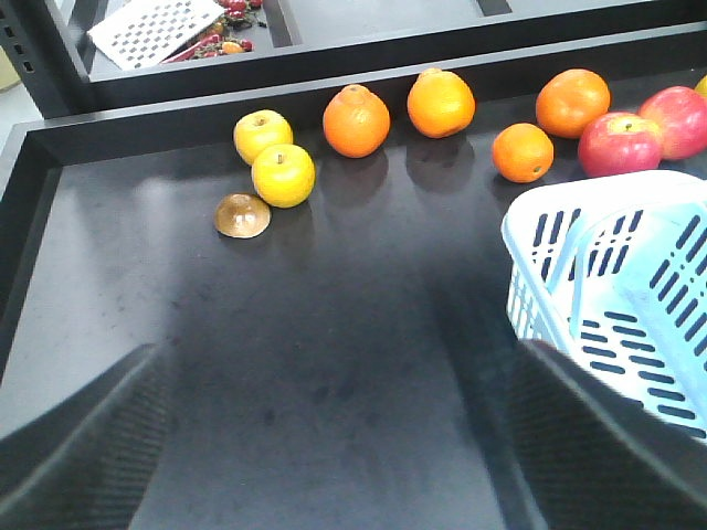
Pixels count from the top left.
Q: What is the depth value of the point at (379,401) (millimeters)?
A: About 533 millimeters.
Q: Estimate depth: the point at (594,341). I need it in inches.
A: It's roughly 22.0 inches from the lens.
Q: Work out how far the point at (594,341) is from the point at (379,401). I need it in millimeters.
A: The distance is about 228 millimeters.
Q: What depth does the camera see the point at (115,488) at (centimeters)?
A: Estimated at 9.5 centimeters.
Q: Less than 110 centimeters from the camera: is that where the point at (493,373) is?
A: Yes.
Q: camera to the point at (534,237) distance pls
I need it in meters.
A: I'd say 0.538 meters.
